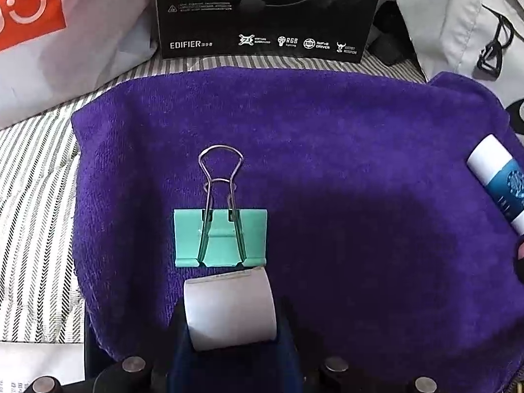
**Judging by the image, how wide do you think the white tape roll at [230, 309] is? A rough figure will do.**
3 centimetres

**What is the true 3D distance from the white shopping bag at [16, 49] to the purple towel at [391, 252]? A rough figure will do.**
27 centimetres

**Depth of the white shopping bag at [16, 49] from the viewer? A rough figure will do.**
14 centimetres

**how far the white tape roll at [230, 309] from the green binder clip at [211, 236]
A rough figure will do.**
4 centimetres

